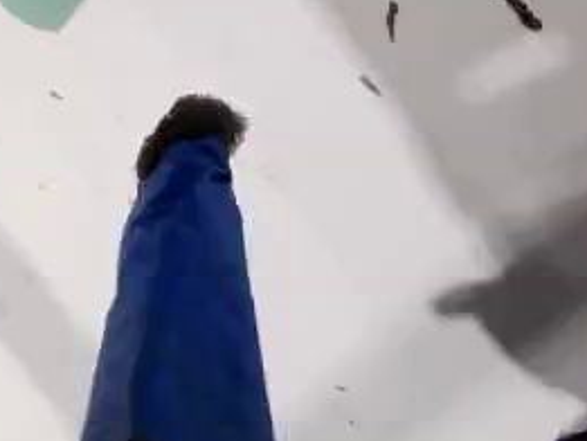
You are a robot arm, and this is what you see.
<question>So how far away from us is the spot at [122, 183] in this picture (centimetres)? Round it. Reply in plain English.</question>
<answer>It's about 27 cm away.</answer>
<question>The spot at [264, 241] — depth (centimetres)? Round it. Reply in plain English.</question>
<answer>It's about 27 cm away.</answer>
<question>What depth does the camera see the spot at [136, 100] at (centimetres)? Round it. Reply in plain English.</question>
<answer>It's about 25 cm away.</answer>
